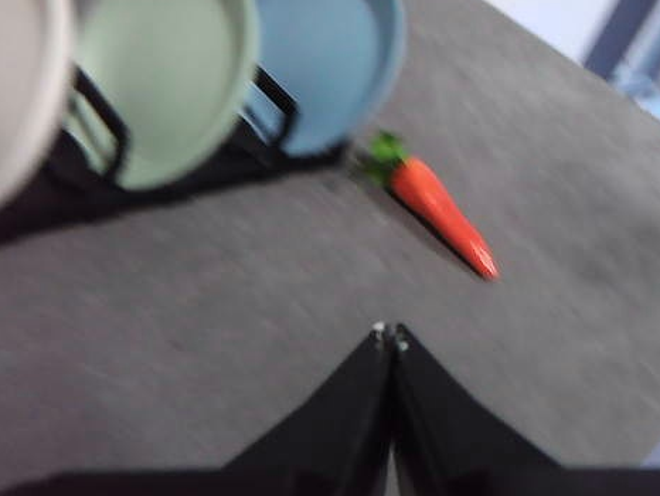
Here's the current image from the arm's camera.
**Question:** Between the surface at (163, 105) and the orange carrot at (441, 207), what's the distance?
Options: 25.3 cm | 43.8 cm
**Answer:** 25.3 cm

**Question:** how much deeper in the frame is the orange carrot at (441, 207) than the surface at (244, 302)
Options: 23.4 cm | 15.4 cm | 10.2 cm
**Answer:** 10.2 cm

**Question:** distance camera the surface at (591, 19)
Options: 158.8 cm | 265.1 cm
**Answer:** 158.8 cm

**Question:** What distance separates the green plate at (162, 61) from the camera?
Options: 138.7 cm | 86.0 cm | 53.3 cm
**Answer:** 53.3 cm

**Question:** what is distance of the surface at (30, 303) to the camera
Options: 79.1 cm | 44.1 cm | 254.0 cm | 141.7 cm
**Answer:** 44.1 cm

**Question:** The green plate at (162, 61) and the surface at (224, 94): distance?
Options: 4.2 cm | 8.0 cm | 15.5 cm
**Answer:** 8.0 cm

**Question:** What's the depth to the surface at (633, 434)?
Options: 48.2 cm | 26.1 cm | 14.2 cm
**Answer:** 48.2 cm

